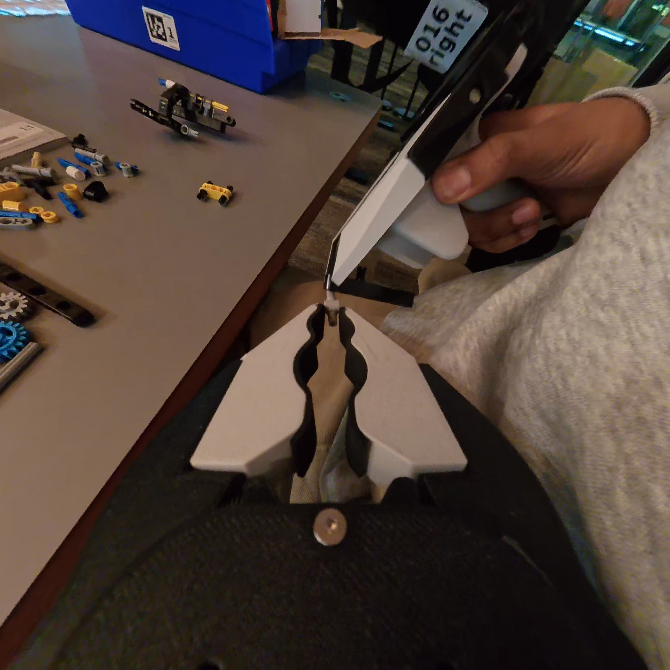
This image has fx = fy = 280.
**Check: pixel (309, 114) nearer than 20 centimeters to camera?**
no

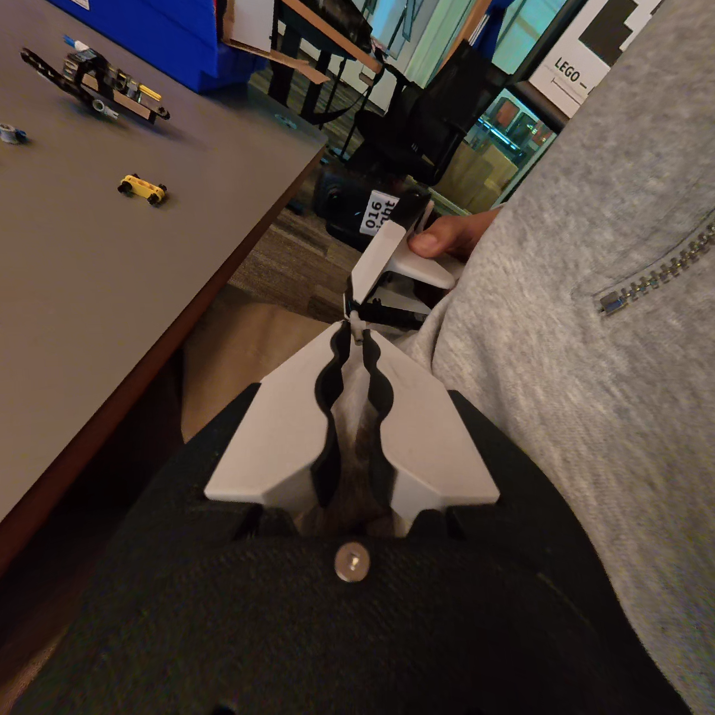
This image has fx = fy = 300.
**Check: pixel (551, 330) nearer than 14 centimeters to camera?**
yes

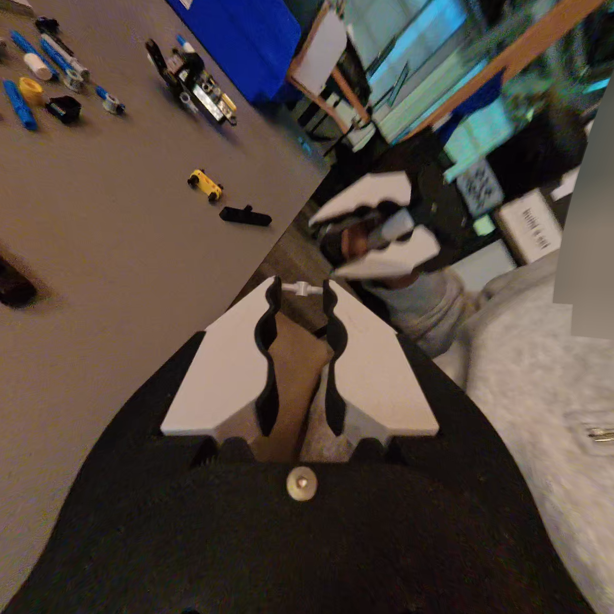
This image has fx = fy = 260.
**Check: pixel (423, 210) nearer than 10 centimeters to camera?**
no

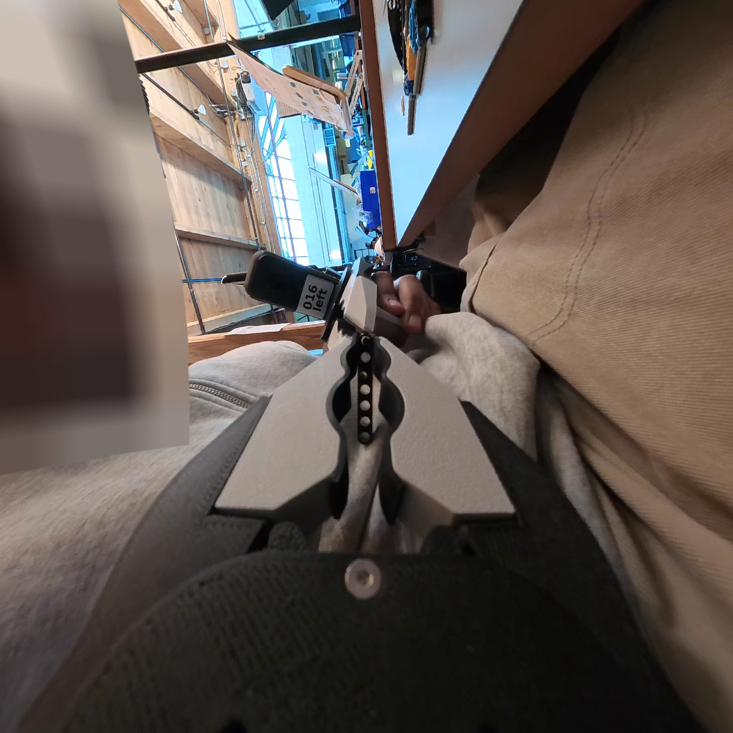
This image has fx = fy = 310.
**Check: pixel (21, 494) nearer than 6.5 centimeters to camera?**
no

